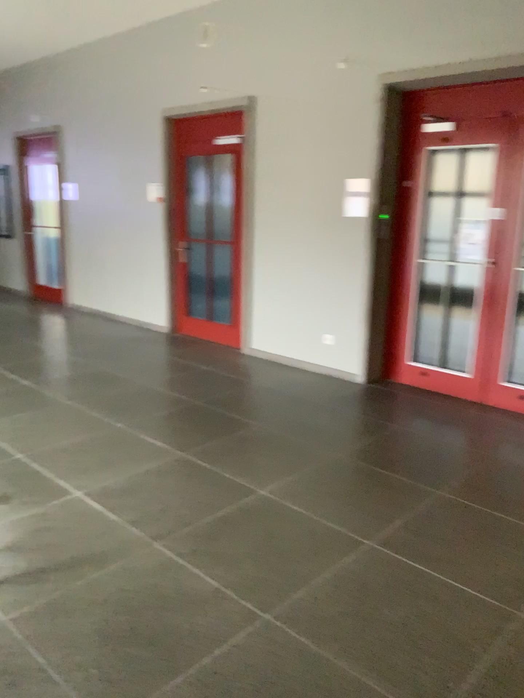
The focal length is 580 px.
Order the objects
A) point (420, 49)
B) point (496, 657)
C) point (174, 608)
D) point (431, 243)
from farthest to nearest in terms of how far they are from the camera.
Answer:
point (431, 243)
point (420, 49)
point (174, 608)
point (496, 657)

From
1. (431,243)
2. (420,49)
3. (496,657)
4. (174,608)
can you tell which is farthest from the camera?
(431,243)

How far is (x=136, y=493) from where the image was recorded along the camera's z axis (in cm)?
306

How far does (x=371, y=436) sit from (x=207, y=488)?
50.0 inches

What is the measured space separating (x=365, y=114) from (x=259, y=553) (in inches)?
141

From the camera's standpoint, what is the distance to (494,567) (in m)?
2.50

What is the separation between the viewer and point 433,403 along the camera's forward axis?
15.0ft

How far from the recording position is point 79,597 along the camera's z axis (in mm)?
2250

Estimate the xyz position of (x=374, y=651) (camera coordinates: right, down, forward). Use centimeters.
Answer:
(39, 107, 200)

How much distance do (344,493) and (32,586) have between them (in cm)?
157

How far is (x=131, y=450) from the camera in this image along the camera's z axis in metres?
3.61

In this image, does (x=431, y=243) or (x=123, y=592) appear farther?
(x=431, y=243)

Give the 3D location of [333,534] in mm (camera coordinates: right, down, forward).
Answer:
(335, 900, 2717)

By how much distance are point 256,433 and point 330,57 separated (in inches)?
124

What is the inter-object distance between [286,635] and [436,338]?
331 cm

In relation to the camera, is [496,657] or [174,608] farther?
[174,608]

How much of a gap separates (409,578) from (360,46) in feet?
13.1

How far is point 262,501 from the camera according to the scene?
3.01 m

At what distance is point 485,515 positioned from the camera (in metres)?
2.92

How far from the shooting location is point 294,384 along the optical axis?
16.2ft

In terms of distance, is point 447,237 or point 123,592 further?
point 447,237

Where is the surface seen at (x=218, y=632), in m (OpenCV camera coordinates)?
(-0.15, 1.04, 2.08)

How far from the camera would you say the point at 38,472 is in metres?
3.28
